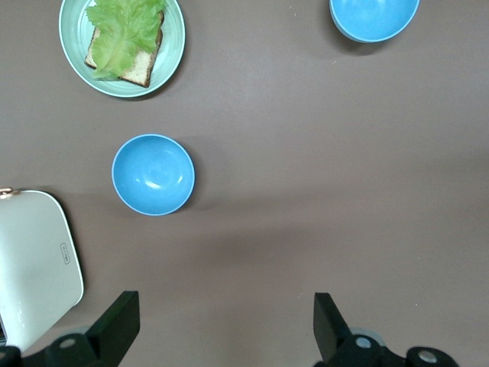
Depth aside, aligning with the blue bowl located at 153,172 needs a move of 153 mm to the left and 56 mm up.
